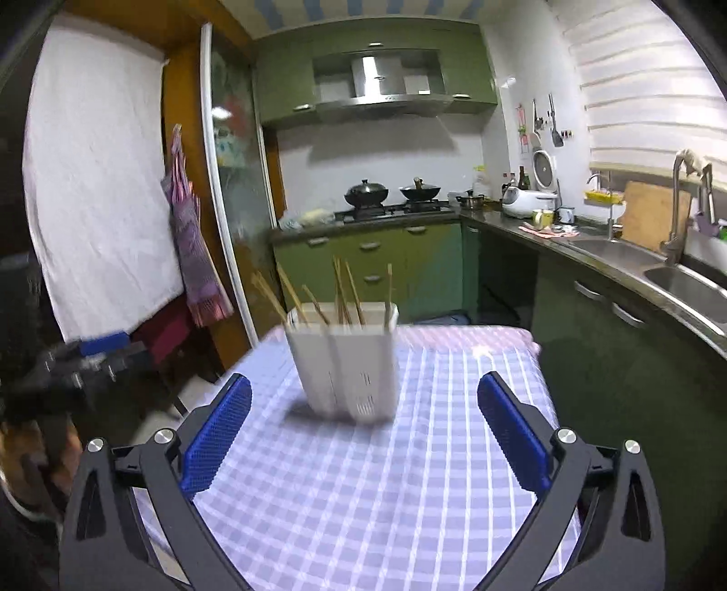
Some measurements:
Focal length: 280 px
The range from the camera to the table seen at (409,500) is 253 mm.
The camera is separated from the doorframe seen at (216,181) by 1088 mm.
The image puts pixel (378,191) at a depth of 1827 mm.
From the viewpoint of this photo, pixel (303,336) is 340 mm away.
